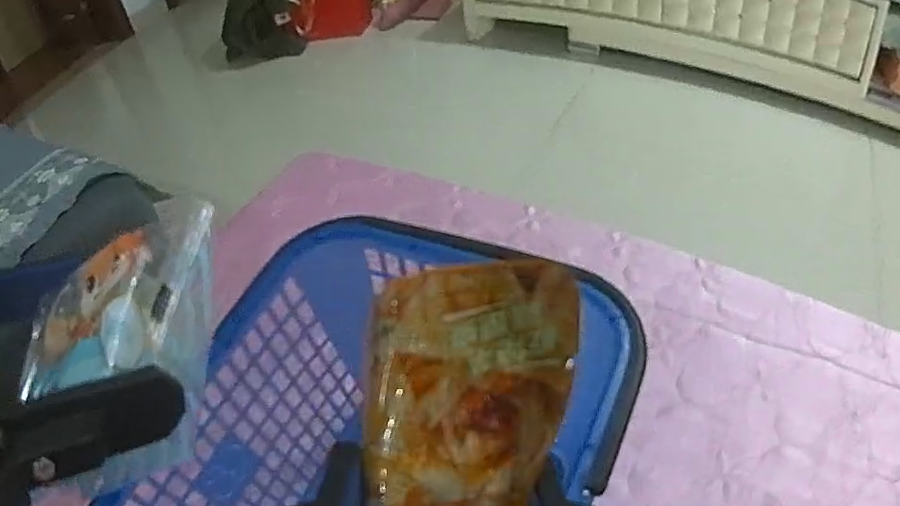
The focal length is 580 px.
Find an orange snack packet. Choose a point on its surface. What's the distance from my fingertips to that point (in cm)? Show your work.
Where the fingertips would meet: at (445, 469), depth ≈ 12.9 cm
Orange snack packet: at (471, 347), depth ≈ 10.2 cm
Forward = object depth − fingertip depth = 10.2 − 12.9 = -2.7 cm
Right of the fingertips ≈ 0.4 cm
Down from the fingertips ≈ -3.0 cm
Distance = √(forward² + right² + down²) = √((-2.7)² + 0.4² + (-3.0)²) = 4.1 cm
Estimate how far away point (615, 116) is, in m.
1.22
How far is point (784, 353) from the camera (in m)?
0.32
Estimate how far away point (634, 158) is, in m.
1.12
